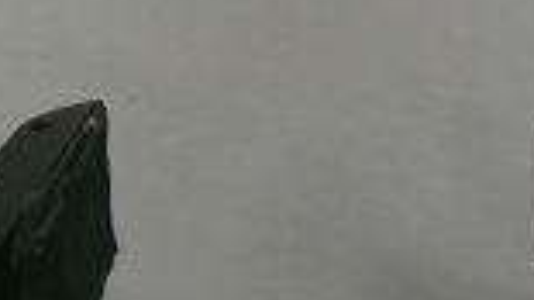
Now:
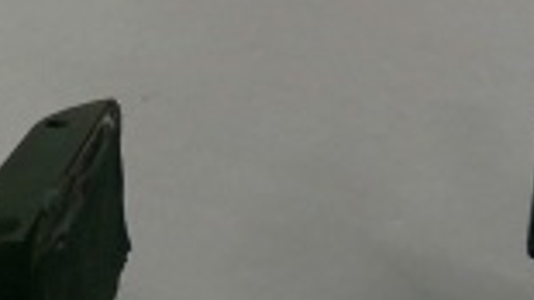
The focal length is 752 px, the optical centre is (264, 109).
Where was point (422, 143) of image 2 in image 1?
[439, 138]
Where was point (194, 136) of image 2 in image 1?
[215, 127]
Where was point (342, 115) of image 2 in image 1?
[361, 110]
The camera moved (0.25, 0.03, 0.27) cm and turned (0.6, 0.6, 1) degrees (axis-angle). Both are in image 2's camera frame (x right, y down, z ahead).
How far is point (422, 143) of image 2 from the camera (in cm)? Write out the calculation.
In image 1: (439, 138)
Lens distortion: small
Without the rotation = (439, 138) rotated by (-0.6, -0.6, -1) degrees = (431, 143)
Disparity in x = 431 - 422 = 9 px, too small to triangulate
Depth ≈ 14.4 cm
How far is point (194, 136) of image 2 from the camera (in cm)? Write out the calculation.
In image 1: (215, 127)
Lens distortion: small
Without the rotation = (215, 127) rotated by (-0.6, -0.6, -1) degrees = (207, 136)
Disparity in x = 207 - 194 = 13 px
Pixels from centre = 207 - 264 = -57 px
Depth = (focal length × move right - pixels from centre × move ahead) / disparity = (752 × 0.25 - (-57) × 0.27) / 13 = (188 - (-15.39)) / 13 = 203.39 / 13 = 15.6 cm
